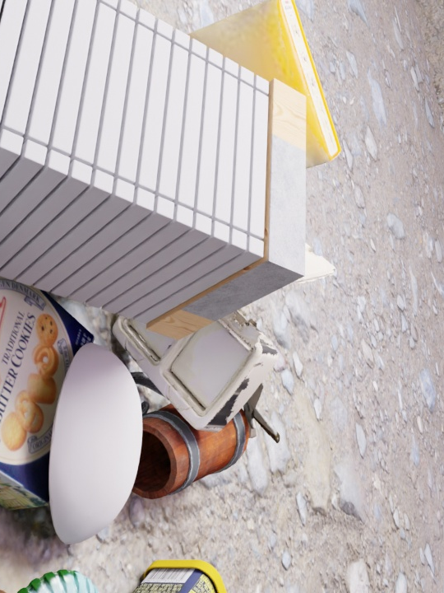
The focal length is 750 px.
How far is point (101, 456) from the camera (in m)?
0.55
